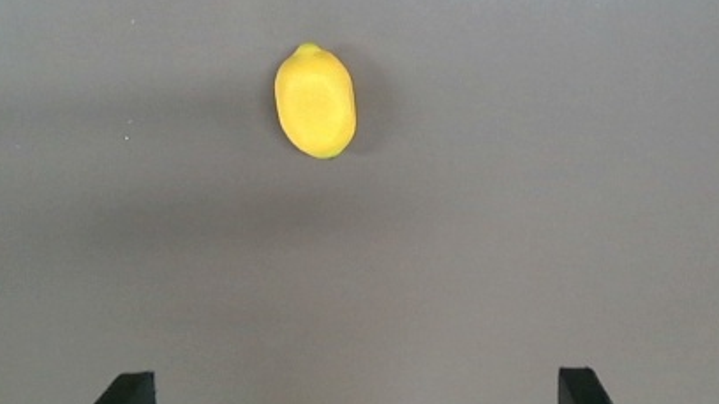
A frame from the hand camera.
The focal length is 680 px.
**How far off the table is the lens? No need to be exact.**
562 millimetres.

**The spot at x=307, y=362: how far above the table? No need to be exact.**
0 millimetres.

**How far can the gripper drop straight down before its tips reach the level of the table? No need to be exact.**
413 millimetres.

